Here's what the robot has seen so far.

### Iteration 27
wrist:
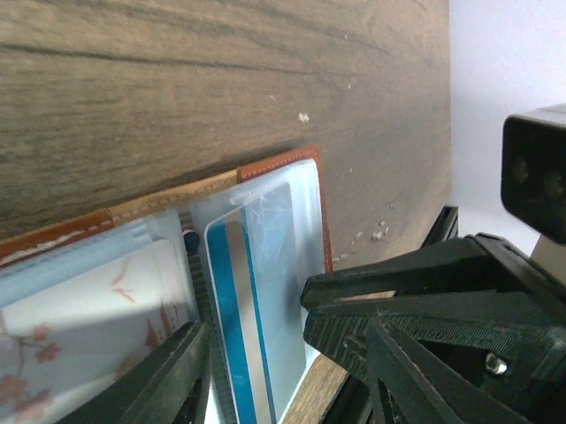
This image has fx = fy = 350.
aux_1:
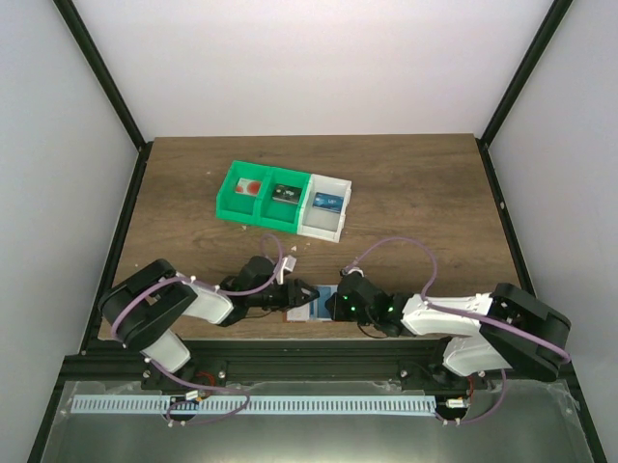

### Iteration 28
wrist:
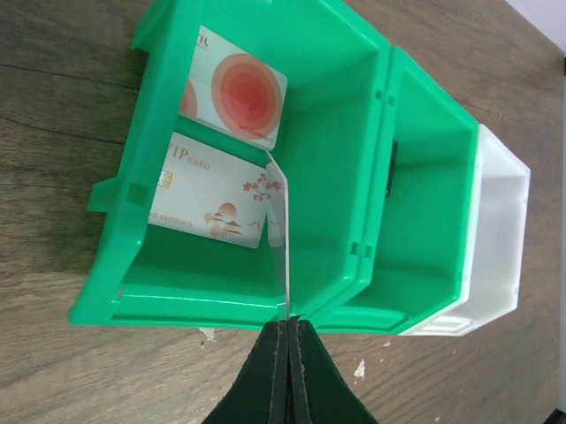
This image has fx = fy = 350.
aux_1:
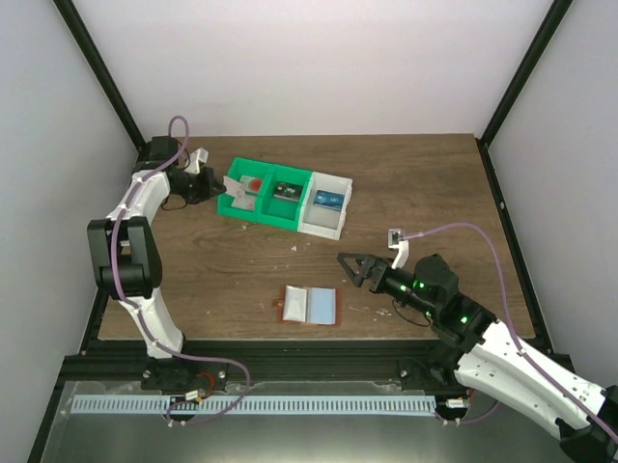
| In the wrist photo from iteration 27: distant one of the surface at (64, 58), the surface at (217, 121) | The surface at (217, 121) |
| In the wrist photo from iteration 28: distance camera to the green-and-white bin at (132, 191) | 11.6cm |
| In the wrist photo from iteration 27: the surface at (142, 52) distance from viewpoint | 9.0cm |
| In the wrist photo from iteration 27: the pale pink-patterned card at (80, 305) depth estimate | 6.9cm |
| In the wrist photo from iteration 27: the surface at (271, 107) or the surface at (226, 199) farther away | The surface at (271, 107) |
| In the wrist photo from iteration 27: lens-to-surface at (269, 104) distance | 13.8cm |
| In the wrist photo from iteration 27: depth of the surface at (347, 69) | 20.1cm |
